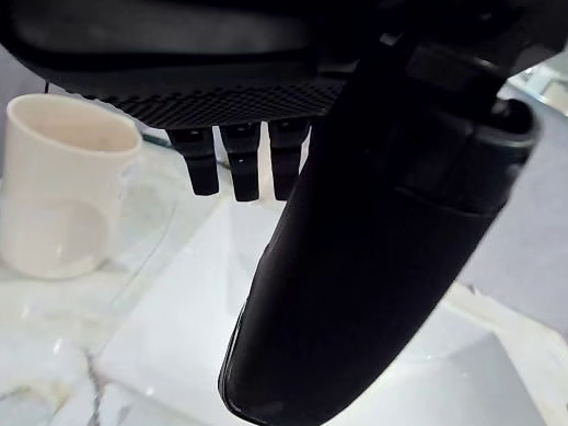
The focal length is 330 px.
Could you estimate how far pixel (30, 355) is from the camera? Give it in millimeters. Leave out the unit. 202
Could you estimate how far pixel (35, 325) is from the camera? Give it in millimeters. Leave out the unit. 217
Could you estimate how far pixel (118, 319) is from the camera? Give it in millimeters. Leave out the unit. 247
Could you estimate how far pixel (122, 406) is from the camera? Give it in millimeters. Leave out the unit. 205
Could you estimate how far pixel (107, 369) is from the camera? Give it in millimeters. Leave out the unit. 217
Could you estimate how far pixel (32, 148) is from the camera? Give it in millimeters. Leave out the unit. 205
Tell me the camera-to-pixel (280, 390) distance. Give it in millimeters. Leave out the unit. 69
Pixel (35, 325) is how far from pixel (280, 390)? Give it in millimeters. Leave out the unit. 224
